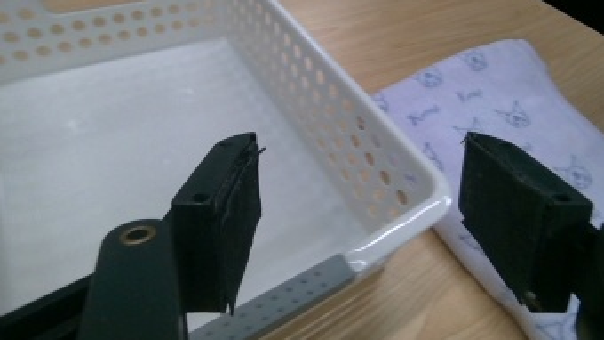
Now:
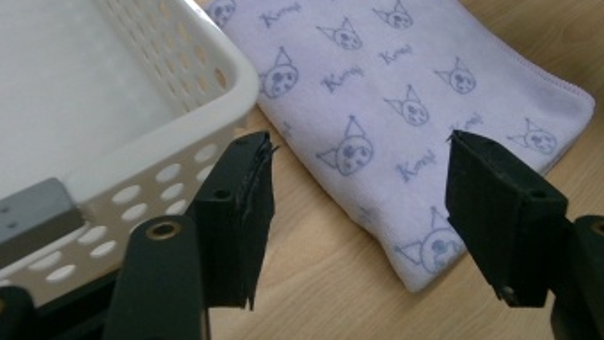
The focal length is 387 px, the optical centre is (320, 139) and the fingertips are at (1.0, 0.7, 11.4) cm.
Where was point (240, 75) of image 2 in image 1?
[437, 183]
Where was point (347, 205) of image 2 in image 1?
[488, 283]
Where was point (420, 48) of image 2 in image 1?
[538, 146]
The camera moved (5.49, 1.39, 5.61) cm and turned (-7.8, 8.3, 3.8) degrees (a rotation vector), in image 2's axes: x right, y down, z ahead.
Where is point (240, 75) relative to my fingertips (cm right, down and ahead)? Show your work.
In image 1: (437, 183)
Lens distortion: small
Without the rotation = (437, 183) rotated by (7.8, -8.3, -3.8) degrees = (378, 124)
Disparity in x = 378 − 240 = 138 px
Pixels from centre = 378 − 320 = 58 px
Depth = (focal length × move right − pixels from centre × move ahead) / disparity = (387 × 5.49 − 58 × 5.61) / 138 = (2124.63 − 325.38) / 138 = 1799.25 / 138 = 13.0 cm
Right of the camera = (x − centre x) × depth / focal length = (240 − 320) × 13.0 / 387 = -2.7 cm
Down from the camera = (y − centre y) × depth / focal length = (75 − 139) × 13.0 / 387 = -2.1 cm
From the fingertips = (right, down, depth) − fingertips = (-2.7, -2.1, 13.0) − (1.0, 0.7, 11.4) = (-3.7, -2.8, 1.6) cm
Would closing now pinch that exact spot? no
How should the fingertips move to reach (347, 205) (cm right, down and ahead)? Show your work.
In image 1: (488, 283)
Lens distortion: small
Without the rotation = (488, 283) rotated by (7.8, -8.3, -3.8) degrees = (427, 211)
Disparity in x = 427 − 347 = 80 px
Pixels from centre = 427 − 320 = 107 px
Depth = (focal length × move right − pixels from centre × move ahead) / disparity = (387 × 5.49 − 107 × 5.61) / 80 = (2124.63 − 600.27) / 80 = 1524.36 / 80 = 19.1 cm
Right of the camera = (x − centre x) × depth / focal length = (347 − 320) × 19.1 / 387 = 1.3 cm
Down from the camera = (y − centre y) × depth / focal length = (205 − 139) × 19.1 / 387 = 3.3 cm
From the fingertips = (right, down, depth) − fingertips = (1.3, 3.3, 19.1) − (1.0, 0.7, 11.4) = (0.3, 2.6, 7.7) cm
Would closing now pinch that exact spot? no
